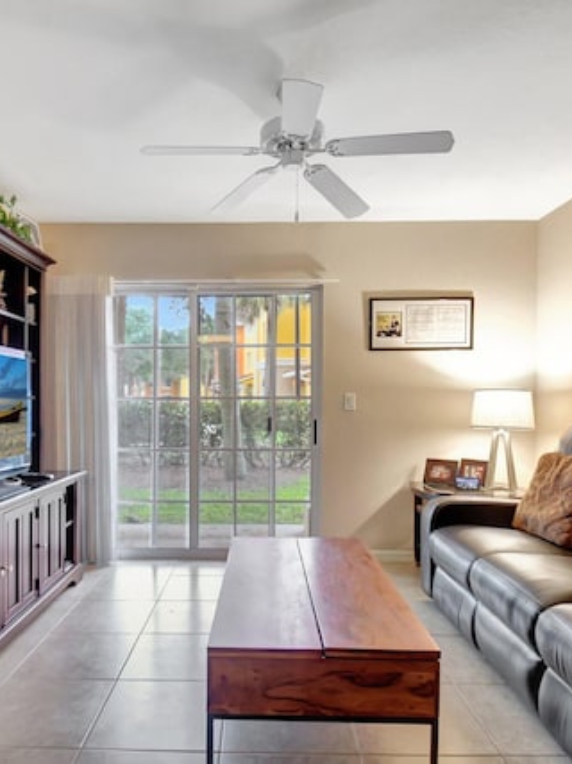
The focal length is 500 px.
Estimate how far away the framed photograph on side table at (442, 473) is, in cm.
352.0
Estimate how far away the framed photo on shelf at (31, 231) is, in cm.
347.9
